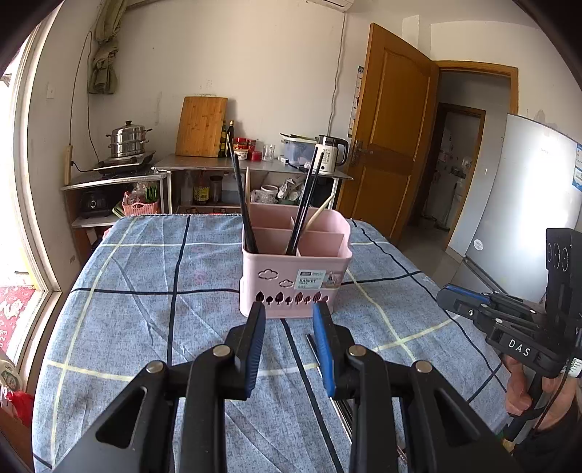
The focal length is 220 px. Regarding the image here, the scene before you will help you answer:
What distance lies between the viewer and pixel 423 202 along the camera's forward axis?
2.961 metres

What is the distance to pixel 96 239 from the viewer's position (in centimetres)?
112.9

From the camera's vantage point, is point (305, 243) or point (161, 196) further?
point (161, 196)

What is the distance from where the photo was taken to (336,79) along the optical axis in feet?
4.461

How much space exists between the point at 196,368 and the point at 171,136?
1666 mm

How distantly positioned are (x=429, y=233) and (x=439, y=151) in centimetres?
132.3

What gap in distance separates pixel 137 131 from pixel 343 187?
1.406 meters

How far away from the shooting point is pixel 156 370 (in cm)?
6.4

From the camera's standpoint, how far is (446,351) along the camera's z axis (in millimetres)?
283

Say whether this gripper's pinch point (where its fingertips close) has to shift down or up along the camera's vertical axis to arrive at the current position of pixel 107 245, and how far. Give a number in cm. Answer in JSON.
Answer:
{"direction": "up", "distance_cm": 4.7}

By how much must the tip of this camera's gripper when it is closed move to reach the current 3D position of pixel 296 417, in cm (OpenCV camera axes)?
(1.0, 14.6, 6.3)

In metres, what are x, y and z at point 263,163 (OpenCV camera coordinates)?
(-0.156, -0.565, 1.372)

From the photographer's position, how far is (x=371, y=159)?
1.437 metres

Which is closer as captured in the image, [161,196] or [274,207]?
[274,207]

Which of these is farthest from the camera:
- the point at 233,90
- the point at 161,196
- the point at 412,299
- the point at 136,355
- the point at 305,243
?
the point at 233,90

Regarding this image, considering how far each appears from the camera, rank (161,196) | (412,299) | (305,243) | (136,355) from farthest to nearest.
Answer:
(161,196)
(412,299)
(305,243)
(136,355)

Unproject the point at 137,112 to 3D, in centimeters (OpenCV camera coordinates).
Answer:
(-105.1, -96.6, 108.1)

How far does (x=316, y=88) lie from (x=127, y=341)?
1.823 m

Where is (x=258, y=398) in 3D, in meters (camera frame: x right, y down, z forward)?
(-0.033, 0.164, 0.207)

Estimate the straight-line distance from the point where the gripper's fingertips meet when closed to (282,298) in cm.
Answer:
18.7

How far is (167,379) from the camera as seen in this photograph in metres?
0.064

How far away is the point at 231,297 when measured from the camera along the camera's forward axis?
1.119 feet

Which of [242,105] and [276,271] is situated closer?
[276,271]

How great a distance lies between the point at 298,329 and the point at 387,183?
1631 mm

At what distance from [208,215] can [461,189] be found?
417.0 centimetres

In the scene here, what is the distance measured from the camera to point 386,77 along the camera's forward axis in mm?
1104

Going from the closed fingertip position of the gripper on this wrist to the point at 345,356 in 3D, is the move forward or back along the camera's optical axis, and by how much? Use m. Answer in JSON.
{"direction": "back", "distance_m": 0.054}
